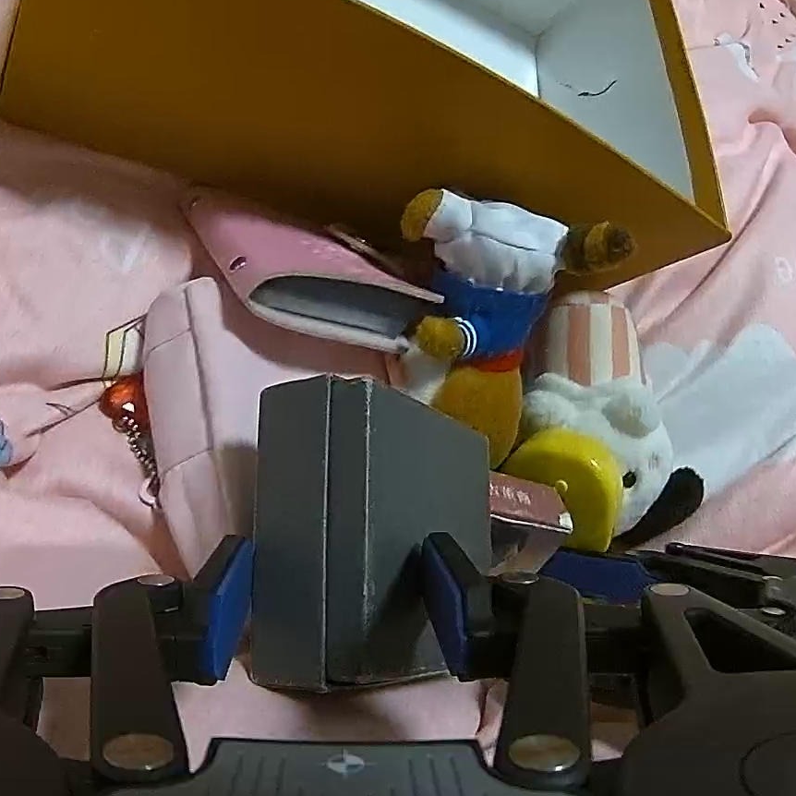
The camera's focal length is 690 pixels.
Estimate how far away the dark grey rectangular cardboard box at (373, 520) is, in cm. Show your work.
Real size ≈ 6.8 cm
Endpoints: (366, 688), (380, 383)
Size in pixels = √((380 - 366)² + (688 - 383)²) = 305 px
Distance = focal length · real size / size in pixels = 690 · 6.8 / 305 = 15.4 cm
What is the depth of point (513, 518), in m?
0.238
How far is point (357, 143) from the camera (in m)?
0.245
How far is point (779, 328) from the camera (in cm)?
32.6
